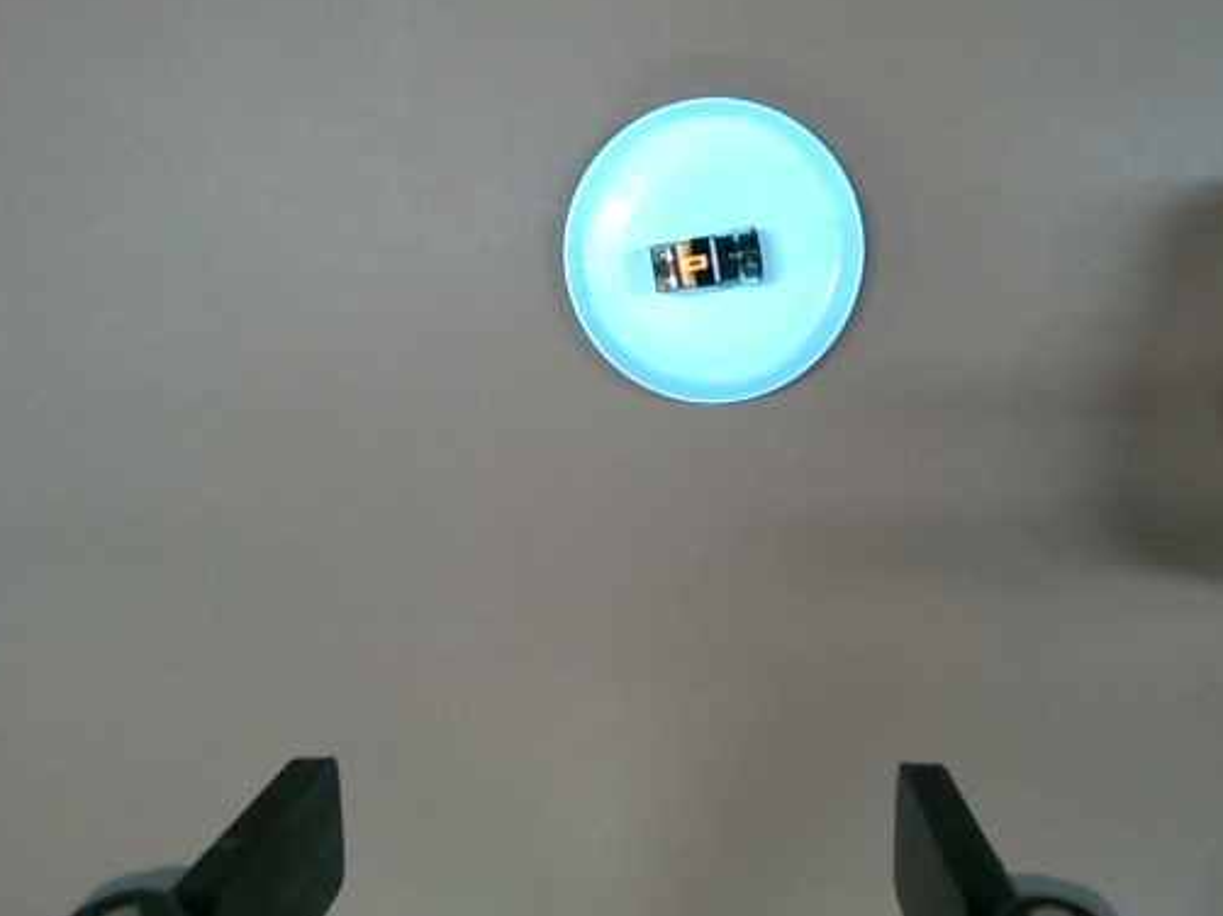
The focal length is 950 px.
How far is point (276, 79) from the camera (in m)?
0.593
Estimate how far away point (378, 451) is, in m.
0.638
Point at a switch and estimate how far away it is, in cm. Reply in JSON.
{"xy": [712, 261], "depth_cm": 56.7}
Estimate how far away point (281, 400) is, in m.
0.634
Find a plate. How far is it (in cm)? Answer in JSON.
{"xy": [712, 352], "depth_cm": 60.7}
